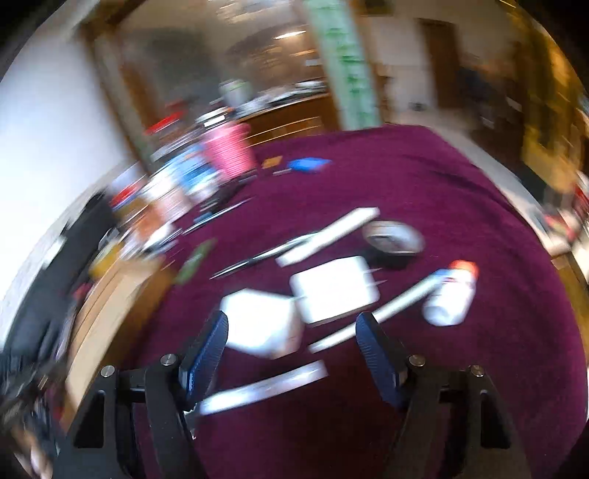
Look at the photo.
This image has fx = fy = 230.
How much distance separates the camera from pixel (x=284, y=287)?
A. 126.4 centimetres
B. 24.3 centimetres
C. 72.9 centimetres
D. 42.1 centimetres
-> B. 24.3 centimetres
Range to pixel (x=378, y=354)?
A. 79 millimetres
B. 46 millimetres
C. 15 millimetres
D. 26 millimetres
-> A. 79 millimetres
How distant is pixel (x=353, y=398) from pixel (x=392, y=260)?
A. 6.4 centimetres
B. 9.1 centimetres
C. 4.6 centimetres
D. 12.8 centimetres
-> D. 12.8 centimetres
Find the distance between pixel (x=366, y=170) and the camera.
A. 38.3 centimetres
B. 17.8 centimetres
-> A. 38.3 centimetres
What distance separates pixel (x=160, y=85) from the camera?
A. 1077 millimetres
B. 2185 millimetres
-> A. 1077 millimetres
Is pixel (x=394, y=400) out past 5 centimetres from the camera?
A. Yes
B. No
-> A. Yes
